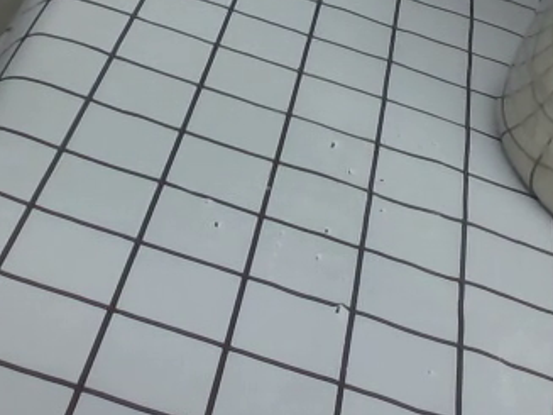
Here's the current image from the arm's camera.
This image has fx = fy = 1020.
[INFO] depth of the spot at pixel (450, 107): 587 mm
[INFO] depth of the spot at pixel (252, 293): 442 mm
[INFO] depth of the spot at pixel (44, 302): 409 mm
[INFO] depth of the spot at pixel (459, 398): 431 mm
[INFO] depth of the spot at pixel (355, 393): 418 mm
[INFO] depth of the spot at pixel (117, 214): 456 mm
